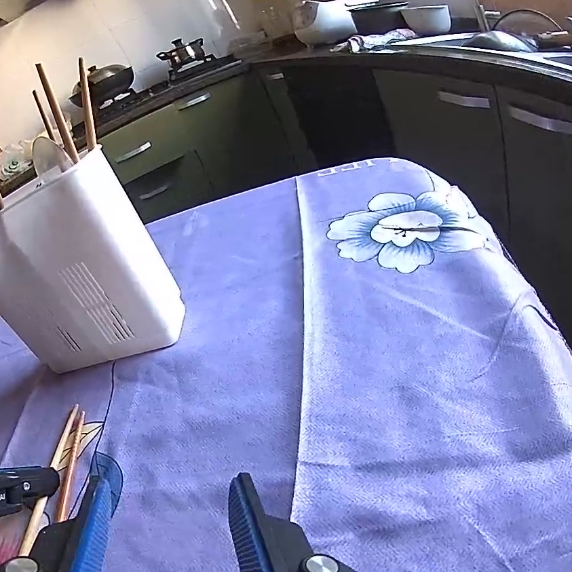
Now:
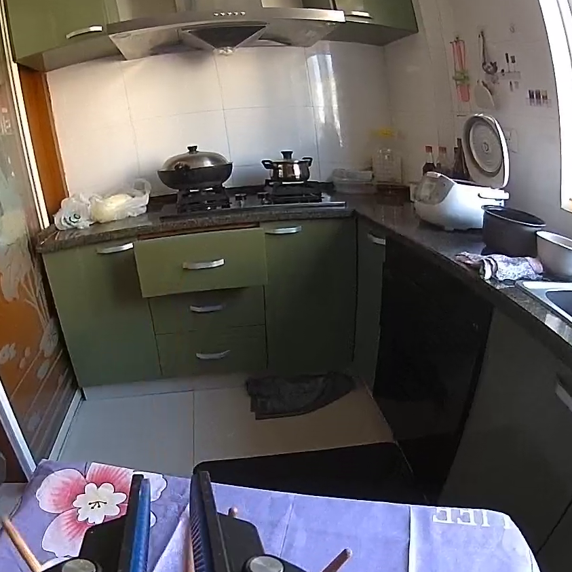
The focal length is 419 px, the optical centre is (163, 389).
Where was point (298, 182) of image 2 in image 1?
[197, 62]
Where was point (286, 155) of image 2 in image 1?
[177, 43]
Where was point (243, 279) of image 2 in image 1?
[174, 152]
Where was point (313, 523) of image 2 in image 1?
[213, 212]
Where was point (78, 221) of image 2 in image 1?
[17, 166]
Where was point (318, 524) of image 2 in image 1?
[218, 210]
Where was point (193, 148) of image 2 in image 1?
[92, 68]
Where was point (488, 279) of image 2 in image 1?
[357, 51]
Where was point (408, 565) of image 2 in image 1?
[298, 202]
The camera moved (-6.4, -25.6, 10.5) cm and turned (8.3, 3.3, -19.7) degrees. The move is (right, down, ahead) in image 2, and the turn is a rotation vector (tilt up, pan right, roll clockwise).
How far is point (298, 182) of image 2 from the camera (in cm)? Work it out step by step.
Same point in image 1: (197, 62)
Lens distortion: too large to triangulate
Estimated depth ≈ 157.7 cm
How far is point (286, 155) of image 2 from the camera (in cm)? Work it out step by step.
Same point in image 1: (177, 43)
Lens distortion: too large to triangulate
Estimated depth ≈ 154.0 cm
